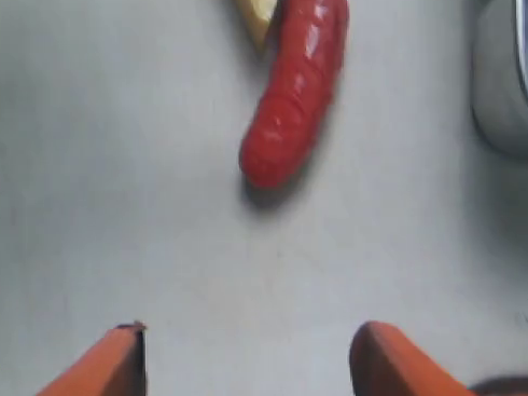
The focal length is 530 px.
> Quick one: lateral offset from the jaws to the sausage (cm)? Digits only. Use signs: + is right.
1.7
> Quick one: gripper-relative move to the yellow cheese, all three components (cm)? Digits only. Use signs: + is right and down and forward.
(0.2, -7.8, 12.4)
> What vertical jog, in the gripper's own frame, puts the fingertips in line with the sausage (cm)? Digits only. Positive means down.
-4.9
